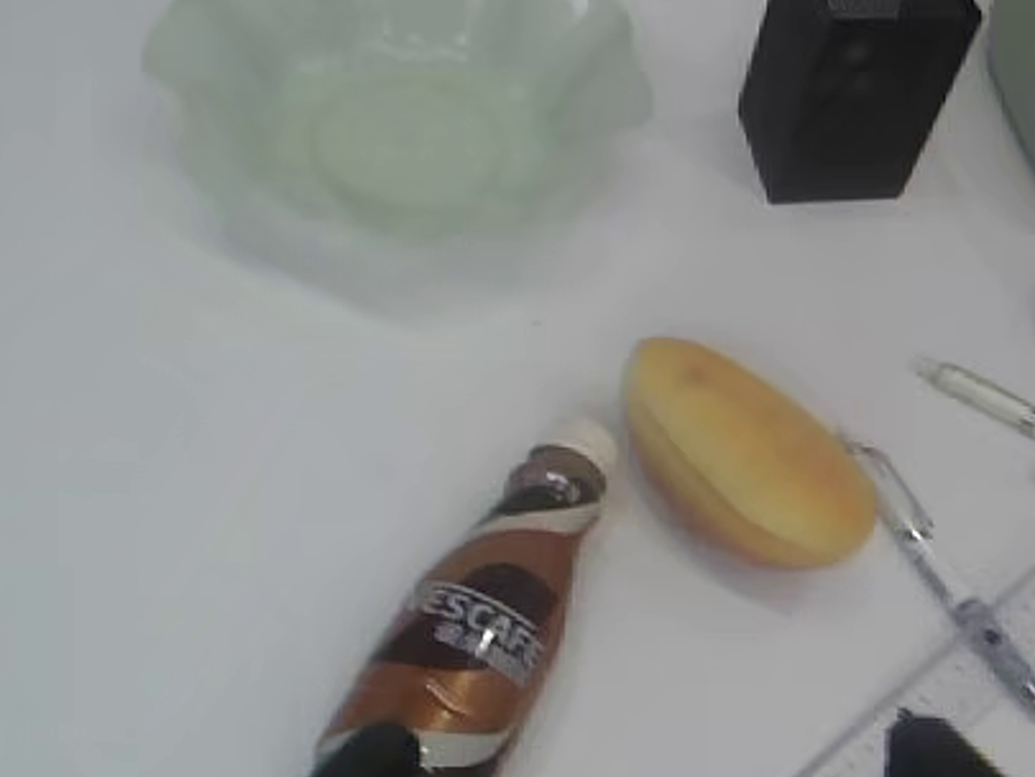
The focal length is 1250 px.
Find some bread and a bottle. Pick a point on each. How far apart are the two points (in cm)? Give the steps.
Bread: pixel (744, 463), depth ~ 46.2 cm
Bottle: pixel (456, 673), depth ~ 40.2 cm
Difference in the image plane ~ 11.9 cm
Depth difference = 46.2 - 40.2 = 6.0 cm
Straight-line distance = sqrt(difference in the image plane**2 + depth difference**2) = sqrt(11.9**2 + 6.0**2) = 13.3 cm
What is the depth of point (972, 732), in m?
0.481
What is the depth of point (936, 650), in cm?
49.8
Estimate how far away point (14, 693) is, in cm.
43.4
